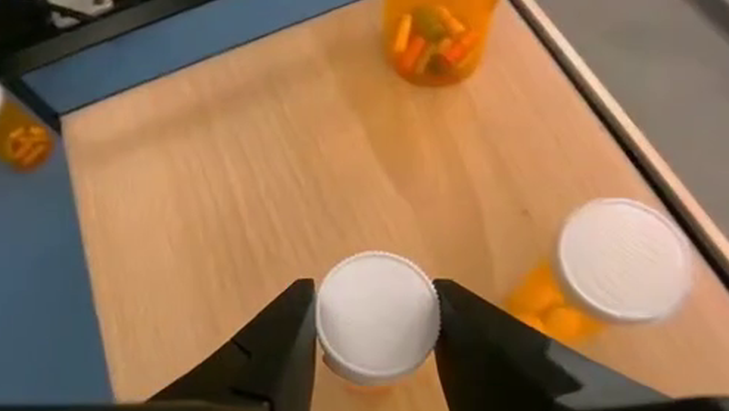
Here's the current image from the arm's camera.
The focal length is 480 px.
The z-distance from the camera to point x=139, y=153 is 191 mm.
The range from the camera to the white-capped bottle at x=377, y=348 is 94 mm.
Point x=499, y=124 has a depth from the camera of 186 mm.
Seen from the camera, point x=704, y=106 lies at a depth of 1276 mm.
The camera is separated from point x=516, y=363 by 70 mm.
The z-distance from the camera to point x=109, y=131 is 197 mm.
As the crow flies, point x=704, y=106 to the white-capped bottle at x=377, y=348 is 1493 mm.
